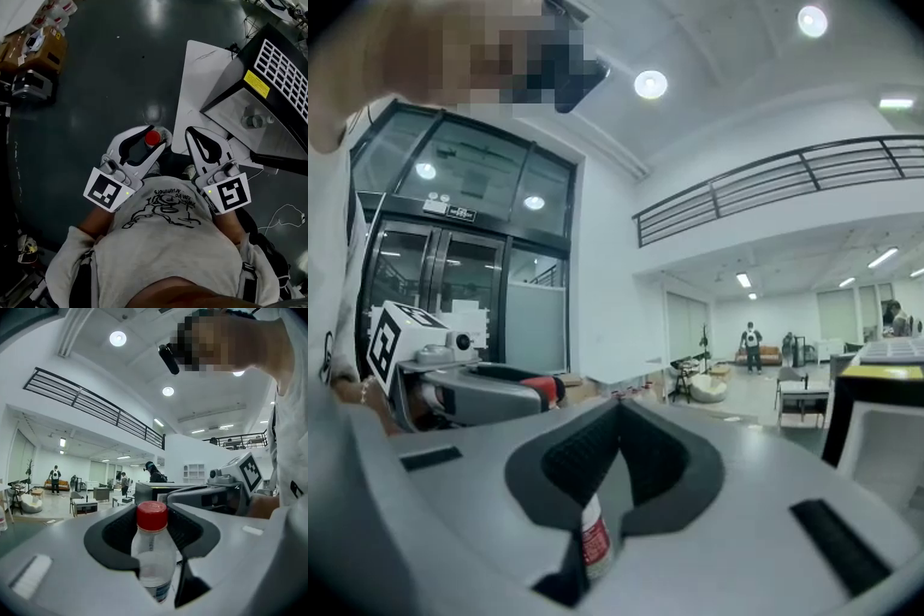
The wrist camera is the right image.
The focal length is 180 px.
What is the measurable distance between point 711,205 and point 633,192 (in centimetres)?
197.5

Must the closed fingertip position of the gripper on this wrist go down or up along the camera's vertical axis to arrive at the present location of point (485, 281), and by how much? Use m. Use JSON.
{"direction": "up", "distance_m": 0.382}

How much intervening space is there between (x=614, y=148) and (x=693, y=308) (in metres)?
4.915

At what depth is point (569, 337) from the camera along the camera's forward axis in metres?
2.591

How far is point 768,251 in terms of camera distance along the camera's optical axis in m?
2.423

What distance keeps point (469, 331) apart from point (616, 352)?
6.880ft

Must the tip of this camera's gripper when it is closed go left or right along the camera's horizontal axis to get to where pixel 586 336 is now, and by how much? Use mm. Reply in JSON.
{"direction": "left", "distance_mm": 418}

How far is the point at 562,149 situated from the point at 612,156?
1049 millimetres

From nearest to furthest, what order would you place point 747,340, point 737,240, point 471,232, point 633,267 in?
1. point 471,232
2. point 737,240
3. point 633,267
4. point 747,340

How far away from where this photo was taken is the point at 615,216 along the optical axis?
320.3 cm

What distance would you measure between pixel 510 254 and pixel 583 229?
1.162 meters

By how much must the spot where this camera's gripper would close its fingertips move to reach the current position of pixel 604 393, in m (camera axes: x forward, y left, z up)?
(2.059, 0.148, -1.023)

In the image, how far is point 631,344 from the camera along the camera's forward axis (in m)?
3.176

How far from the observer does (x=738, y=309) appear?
6.089 meters

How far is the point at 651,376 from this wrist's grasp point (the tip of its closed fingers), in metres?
2.875

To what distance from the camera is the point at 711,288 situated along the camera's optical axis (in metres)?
5.349

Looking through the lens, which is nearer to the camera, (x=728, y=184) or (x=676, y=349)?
(x=728, y=184)

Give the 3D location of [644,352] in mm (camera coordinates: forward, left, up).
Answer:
(3403, -544, -876)

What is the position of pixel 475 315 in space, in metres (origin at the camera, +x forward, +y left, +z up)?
(1.818, 1.632, -0.088)

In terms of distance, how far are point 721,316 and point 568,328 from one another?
6190 millimetres

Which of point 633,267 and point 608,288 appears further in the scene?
point 633,267

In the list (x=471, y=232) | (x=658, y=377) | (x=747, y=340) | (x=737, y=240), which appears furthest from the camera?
(x=747, y=340)

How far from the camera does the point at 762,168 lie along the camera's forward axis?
6.076ft

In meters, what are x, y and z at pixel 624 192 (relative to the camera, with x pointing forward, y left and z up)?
(3.505, -0.177, 2.509)

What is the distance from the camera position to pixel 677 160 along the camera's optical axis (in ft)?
9.715

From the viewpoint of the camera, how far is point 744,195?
6.890ft

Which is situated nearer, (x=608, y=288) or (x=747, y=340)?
(x=608, y=288)
